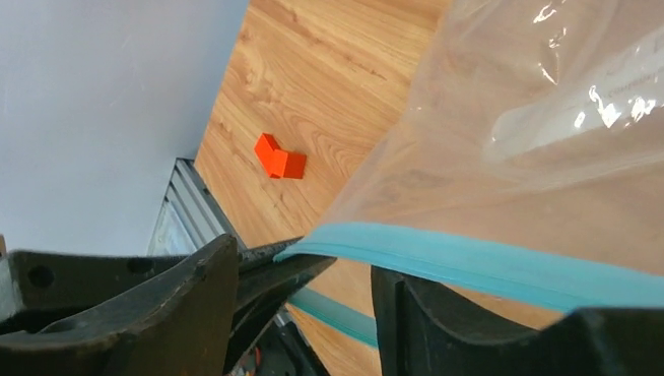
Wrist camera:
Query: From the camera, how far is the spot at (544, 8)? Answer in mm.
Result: 281
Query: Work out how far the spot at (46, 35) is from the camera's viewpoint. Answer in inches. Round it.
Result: 20
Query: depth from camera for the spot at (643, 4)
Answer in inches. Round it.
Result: 10
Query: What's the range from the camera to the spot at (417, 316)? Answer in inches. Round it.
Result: 3
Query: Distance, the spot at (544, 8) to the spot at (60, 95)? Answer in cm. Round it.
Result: 55
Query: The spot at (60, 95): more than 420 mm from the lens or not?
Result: Yep.
